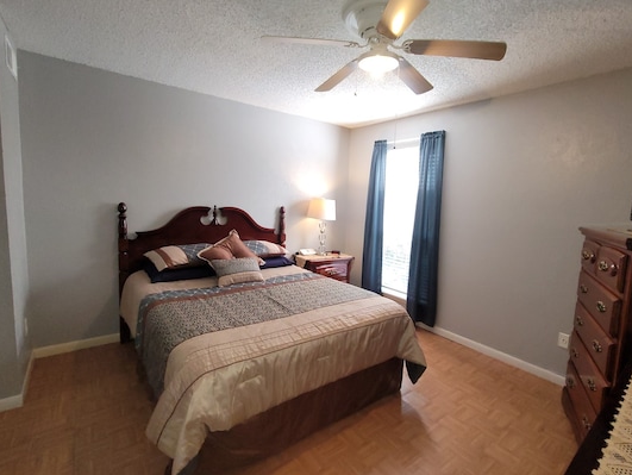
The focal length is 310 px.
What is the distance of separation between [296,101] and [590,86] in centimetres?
258

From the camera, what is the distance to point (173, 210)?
10.7 feet

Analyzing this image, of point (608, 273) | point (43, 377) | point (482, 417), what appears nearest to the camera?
point (608, 273)

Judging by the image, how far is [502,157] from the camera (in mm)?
2739

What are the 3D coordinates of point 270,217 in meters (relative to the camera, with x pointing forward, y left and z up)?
(3.90, 0.54, 0.26)

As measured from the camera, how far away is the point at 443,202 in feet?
10.7

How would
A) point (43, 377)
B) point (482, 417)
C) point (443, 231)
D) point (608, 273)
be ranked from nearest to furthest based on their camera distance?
point (608, 273)
point (482, 417)
point (43, 377)
point (443, 231)

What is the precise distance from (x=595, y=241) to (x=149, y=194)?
3560mm

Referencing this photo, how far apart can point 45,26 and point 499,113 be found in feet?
11.6

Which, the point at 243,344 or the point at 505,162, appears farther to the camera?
the point at 505,162

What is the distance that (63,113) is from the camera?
270cm

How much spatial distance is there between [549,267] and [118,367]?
3653 millimetres

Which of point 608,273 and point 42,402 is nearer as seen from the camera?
point 608,273

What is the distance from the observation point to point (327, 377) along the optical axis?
1877mm

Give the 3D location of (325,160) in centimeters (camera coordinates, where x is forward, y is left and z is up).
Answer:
(424, -15, 107)

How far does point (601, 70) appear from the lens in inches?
82.6

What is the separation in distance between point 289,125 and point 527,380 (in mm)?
3597

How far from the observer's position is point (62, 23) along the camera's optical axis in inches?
81.2

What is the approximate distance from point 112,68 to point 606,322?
3.92 meters

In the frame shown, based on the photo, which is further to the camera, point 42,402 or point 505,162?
point 505,162

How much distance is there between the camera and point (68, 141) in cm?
274

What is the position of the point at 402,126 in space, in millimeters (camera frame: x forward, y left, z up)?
(3681, -1068, 1350)

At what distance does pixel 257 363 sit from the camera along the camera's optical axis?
164 cm
